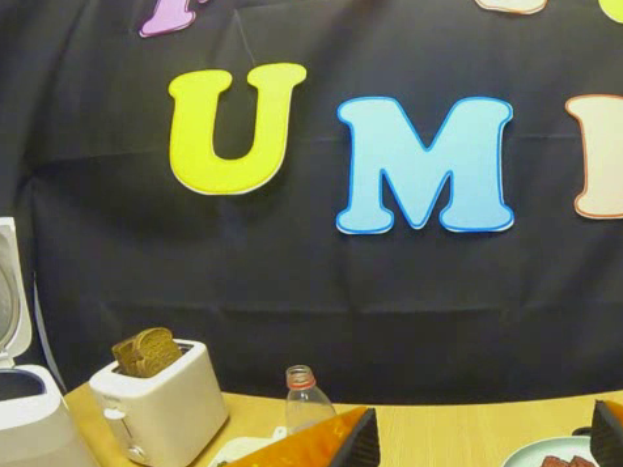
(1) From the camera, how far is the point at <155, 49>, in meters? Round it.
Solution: 0.96
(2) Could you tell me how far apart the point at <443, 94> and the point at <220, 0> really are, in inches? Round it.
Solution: 26
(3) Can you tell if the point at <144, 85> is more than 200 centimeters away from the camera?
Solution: no
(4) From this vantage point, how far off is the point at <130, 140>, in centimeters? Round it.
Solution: 98
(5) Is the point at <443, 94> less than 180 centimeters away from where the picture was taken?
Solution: yes
